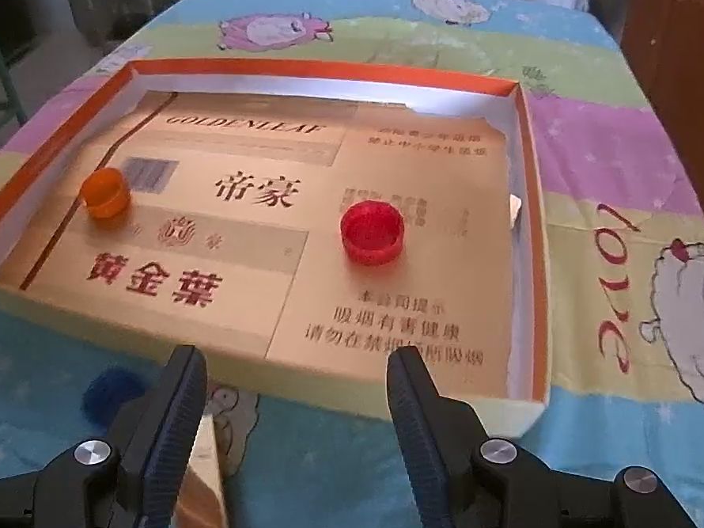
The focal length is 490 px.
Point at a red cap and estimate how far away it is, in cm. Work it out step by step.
Location: (372, 229)
Edges: (341, 233), (403, 233)
Span in the image = 403 - 341 = 62 px
Real span ≈ 3.1 cm
Distance from the camera = focal length · real span / span in the image = 490 · 3.1 / 62 = 24.5 cm
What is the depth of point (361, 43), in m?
0.423
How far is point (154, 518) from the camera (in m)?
0.071
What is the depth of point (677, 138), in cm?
63.3
